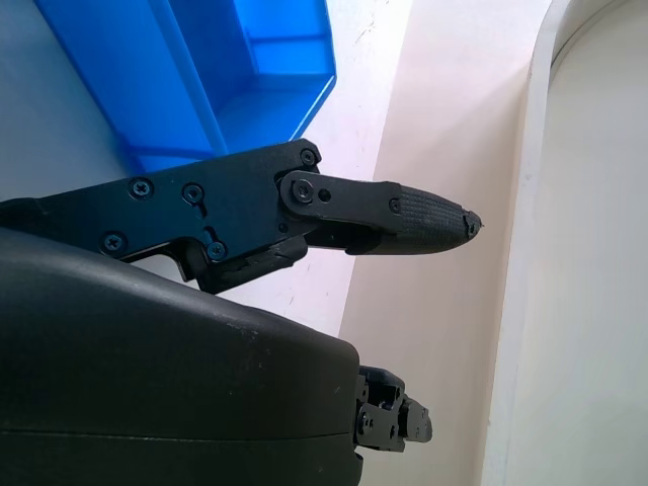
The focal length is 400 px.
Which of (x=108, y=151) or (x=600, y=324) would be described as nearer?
(x=108, y=151)

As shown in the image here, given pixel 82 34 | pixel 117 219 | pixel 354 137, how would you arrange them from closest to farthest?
pixel 117 219 → pixel 82 34 → pixel 354 137

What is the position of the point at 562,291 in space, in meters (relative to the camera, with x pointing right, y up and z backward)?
(0.369, -0.076, -0.634)

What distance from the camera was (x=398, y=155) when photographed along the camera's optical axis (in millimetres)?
677

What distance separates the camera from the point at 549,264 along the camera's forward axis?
25.52 inches

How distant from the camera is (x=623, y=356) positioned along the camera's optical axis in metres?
0.59

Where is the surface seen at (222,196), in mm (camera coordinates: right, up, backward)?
(-22, 9, -80)

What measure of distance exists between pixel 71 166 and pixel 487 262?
580mm

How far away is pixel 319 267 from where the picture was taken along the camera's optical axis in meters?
0.51

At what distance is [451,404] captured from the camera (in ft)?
1.94

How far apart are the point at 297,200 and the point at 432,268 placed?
0.57 meters

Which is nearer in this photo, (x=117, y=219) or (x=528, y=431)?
(x=117, y=219)

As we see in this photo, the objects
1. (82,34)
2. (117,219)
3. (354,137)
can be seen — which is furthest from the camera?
(354,137)

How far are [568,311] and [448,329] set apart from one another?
0.652ft

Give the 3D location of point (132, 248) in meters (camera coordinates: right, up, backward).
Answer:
(-0.036, -0.001, -0.071)

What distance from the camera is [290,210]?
3.33 inches

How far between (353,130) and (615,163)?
0.46 m

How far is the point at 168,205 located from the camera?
0.07 m

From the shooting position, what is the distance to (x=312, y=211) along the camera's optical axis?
0.09 m

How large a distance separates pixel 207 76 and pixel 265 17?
0.06 meters

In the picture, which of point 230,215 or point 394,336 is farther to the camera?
point 394,336

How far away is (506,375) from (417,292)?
0.563 ft

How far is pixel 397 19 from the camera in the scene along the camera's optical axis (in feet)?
2.10
